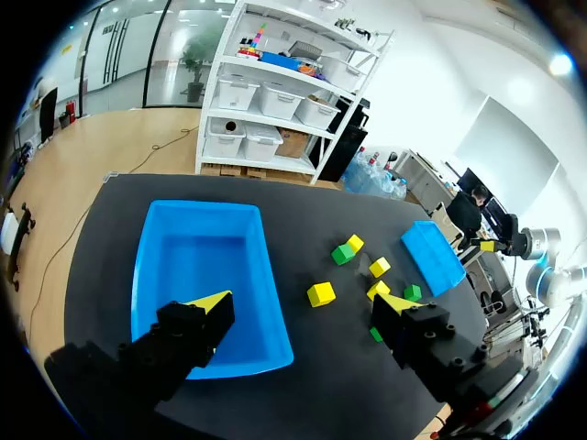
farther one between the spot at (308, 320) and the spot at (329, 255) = The spot at (329, 255)
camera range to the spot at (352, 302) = 32.8 centimetres
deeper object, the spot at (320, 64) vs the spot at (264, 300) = The spot at (320, 64)
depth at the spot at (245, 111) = 118.6 centimetres
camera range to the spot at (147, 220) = 19.5 centimetres
